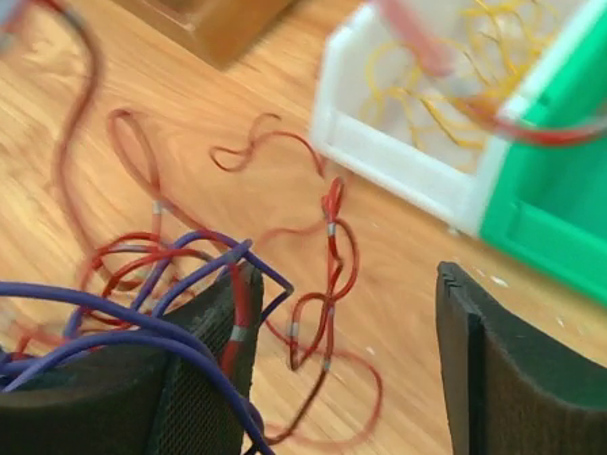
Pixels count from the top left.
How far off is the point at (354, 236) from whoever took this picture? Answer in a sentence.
Relative to the camera, the point at (354, 236) sits at a depth of 34.9 cm.
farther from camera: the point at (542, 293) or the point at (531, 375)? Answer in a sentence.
From the camera's viewpoint, the farther of the point at (542, 293) and the point at (531, 375) is the point at (542, 293).
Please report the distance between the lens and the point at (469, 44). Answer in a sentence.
The estimated depth of the point at (469, 44) from the camera is 38.9 cm.
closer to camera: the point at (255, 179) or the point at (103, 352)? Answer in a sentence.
Looking at the point at (255, 179) and the point at (103, 352), the camera sits closer to the point at (103, 352).
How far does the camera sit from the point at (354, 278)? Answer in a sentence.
In camera coordinates, the point at (354, 278) has a depth of 33.6 cm.
